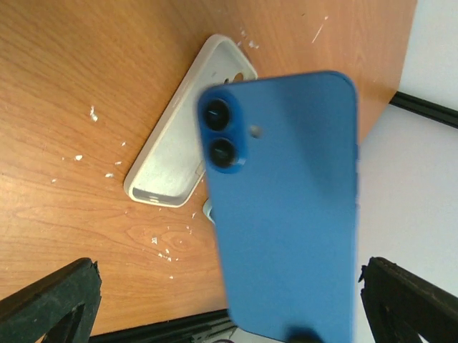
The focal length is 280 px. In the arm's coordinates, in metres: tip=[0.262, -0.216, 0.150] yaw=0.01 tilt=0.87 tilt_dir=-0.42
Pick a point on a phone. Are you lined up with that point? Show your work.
Phone: pixel (286, 200)
Where the gripper would land if it went straight down: (57, 121)
Gap right in the image ~ 0.044 m
Gap up in the image ~ -0.004 m
Image right, in the arm's axes = (cos(yaw), sin(yaw)) = (cos(0.01), sin(0.01)) = (1.000, 0.010)
Image up, in the arm's axes = (-sin(yaw), cos(yaw)) = (-0.010, 1.000)
Move = gap right * image right + gap up * image up = 0.044 * (1.000, 0.010) + (-0.004) * (-0.010, 1.000) = (0.044, -0.004) m
New position = tip + move = (0.262, -0.216) + (0.044, -0.004) = (0.306, -0.220) m
Distance to move = sqrt(0.044**2 + (-0.004)**2) = 0.044 m
Lined up (within 0.02 m)? 0.044 >= 0.02, so no
